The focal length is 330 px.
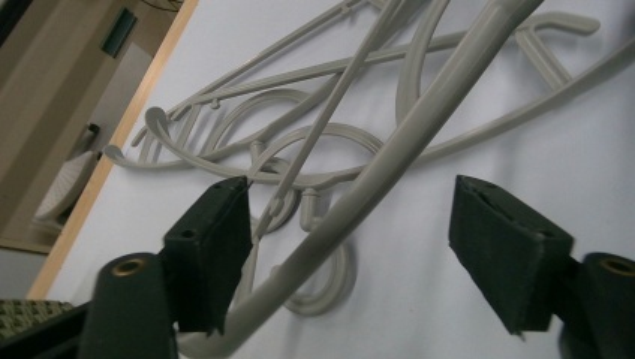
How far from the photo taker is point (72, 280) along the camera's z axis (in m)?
0.357

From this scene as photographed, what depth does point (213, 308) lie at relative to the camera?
2.92 inches

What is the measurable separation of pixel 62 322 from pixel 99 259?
1.141 feet

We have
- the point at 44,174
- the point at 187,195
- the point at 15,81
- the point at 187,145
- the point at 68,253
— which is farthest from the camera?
the point at 44,174

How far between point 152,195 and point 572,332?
0.364 metres

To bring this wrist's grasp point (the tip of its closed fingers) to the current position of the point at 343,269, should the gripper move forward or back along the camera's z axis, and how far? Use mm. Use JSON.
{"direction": "forward", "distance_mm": 91}

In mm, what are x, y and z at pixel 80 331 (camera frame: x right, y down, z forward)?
(-46, 29, 62)

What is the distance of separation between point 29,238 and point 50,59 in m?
0.666

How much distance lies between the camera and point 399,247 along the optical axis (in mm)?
199

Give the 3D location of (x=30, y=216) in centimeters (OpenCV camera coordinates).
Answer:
(-103.0, 13.3, 115.5)

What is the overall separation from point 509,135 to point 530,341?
111 millimetres

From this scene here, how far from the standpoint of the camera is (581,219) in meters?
0.160

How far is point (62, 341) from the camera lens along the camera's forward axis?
0.061m

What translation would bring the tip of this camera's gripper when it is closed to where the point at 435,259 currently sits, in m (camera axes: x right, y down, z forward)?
(0.058, 0.039, 0.073)

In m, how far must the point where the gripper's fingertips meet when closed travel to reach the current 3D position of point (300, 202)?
0.137

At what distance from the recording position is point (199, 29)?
0.444m

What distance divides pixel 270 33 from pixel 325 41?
0.274ft

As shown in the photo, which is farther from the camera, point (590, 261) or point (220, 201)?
point (220, 201)

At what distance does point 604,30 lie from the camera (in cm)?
18.8

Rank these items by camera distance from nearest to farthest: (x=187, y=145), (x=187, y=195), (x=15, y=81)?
1. (x=187, y=195)
2. (x=187, y=145)
3. (x=15, y=81)

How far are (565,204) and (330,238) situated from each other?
138 millimetres

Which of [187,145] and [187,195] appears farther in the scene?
[187,145]

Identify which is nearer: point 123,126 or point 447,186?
point 447,186

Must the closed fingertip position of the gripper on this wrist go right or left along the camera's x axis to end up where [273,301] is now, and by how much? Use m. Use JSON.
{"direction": "left", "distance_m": 0.026}

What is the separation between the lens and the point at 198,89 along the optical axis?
0.384m

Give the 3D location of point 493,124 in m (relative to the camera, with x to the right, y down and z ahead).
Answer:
(0.105, -0.032, 0.193)

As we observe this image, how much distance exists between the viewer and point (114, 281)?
6.2 centimetres
